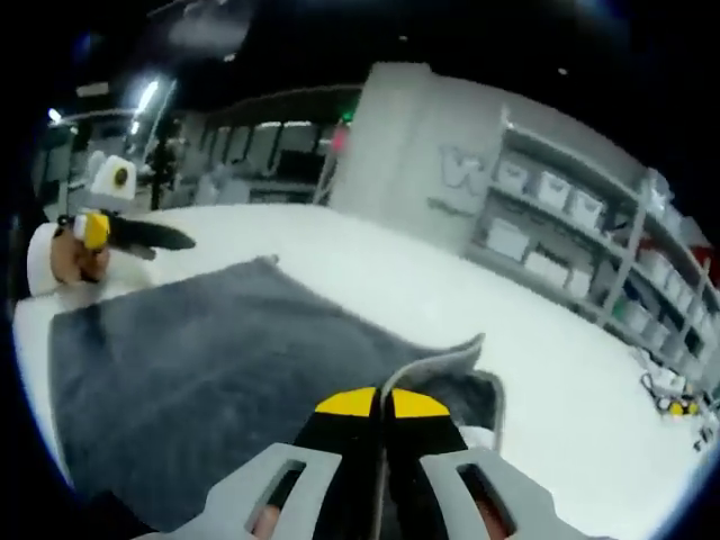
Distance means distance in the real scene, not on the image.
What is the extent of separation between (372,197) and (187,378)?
9.082 ft

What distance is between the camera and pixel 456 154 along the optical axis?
7.357 ft

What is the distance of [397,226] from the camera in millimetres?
2712

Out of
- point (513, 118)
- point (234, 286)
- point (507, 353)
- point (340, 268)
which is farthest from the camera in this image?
point (513, 118)

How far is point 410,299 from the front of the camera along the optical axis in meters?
0.407

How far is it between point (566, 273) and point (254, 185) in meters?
3.157

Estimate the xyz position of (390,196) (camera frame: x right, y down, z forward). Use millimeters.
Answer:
(190, -936, 2628)

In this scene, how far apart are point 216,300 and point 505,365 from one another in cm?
38.5

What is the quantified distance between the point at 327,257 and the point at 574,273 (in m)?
2.458

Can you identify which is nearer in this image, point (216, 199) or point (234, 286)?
point (234, 286)

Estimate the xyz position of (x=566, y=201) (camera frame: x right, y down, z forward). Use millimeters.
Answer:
(1631, -642, 1449)

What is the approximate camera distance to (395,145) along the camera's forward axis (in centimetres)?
242.2

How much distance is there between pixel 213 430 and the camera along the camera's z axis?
105 millimetres

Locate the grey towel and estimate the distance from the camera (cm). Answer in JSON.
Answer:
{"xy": [225, 371], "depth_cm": 15.3}

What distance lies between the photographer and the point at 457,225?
8.092ft

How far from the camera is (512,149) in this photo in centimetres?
196.1

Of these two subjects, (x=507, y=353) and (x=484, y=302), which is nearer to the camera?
(x=507, y=353)

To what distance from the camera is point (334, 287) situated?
36.7 centimetres
